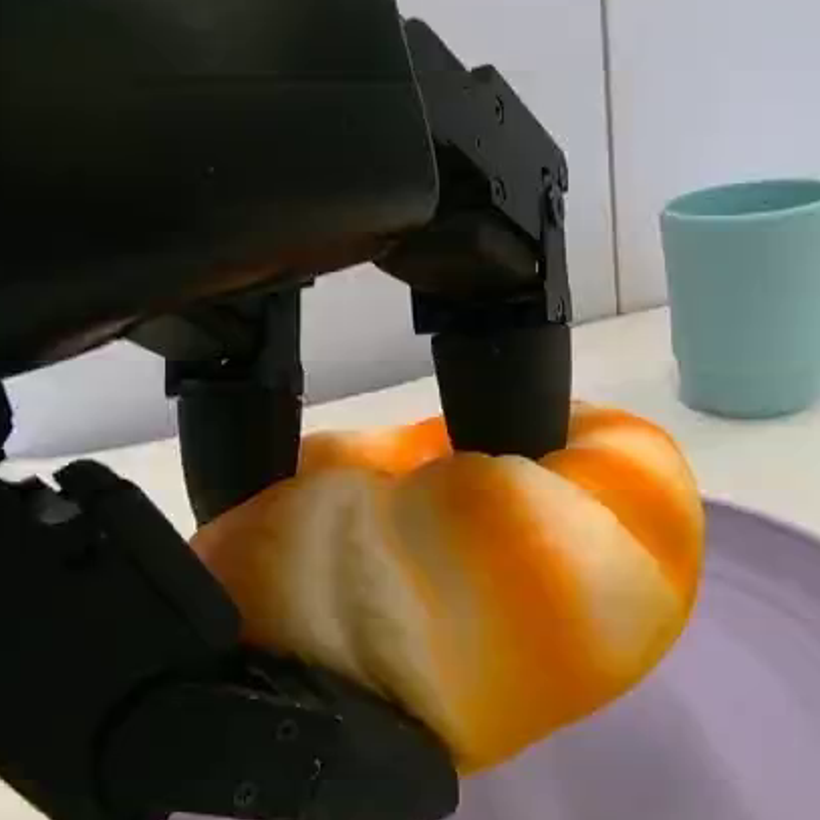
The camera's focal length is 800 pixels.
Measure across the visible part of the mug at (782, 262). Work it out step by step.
Physical size ≈ 10.8 cm
Edge pixels: (774, 179), (797, 410)
Apparent size = √((797 - 774)² + (410 - 179)²) = 232 px
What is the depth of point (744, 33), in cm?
44.8
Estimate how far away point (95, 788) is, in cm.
8.5
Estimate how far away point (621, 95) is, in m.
0.449
